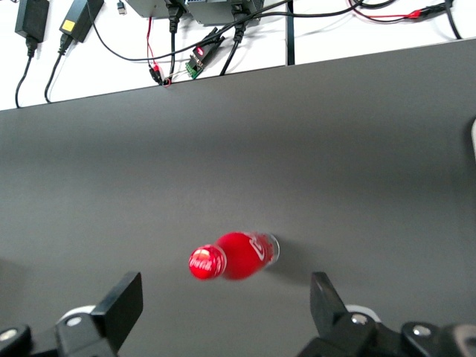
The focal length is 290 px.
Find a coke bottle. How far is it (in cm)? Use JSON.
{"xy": [239, 254], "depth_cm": 27.2}
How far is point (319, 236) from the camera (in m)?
0.384
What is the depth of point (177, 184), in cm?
46.5
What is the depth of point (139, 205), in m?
0.481
